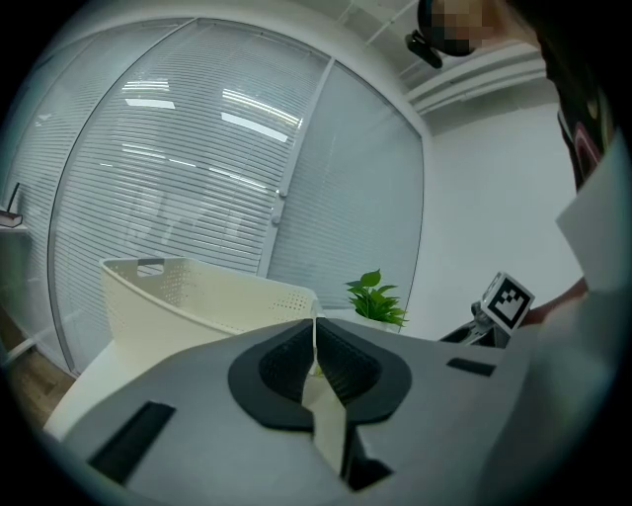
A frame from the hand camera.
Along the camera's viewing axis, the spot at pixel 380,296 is 0.40 meters out.
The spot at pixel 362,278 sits 0.37 meters from the camera.
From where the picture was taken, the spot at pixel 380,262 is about 0.84 meters away.
